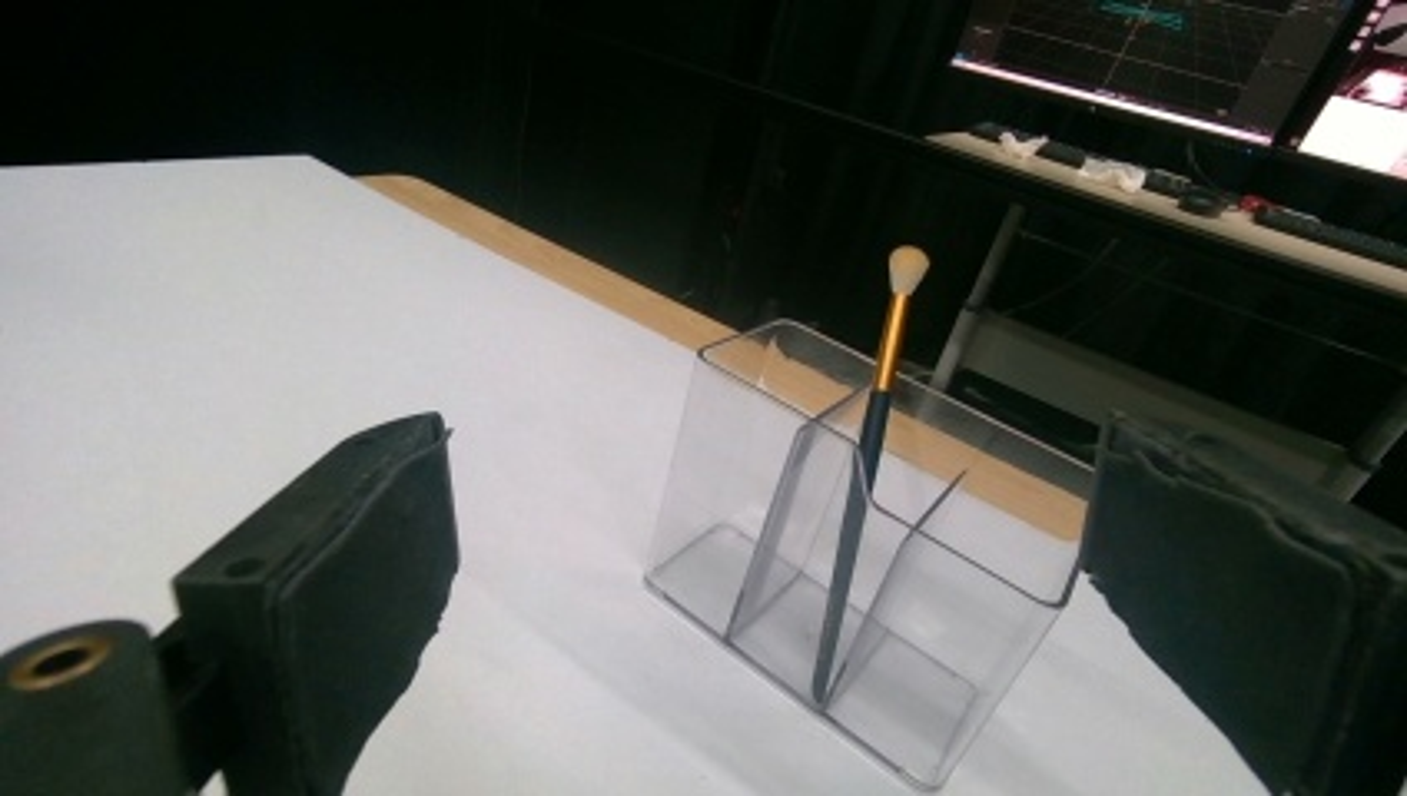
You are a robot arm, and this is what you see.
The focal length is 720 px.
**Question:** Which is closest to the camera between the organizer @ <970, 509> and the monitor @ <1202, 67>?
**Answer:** The organizer, it seems.

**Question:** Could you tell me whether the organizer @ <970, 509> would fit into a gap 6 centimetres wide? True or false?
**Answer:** false

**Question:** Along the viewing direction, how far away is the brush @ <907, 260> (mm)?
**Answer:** Estimated at 252 millimetres.

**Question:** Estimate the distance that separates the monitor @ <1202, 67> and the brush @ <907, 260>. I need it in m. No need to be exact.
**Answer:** Roughly 1.48 metres.

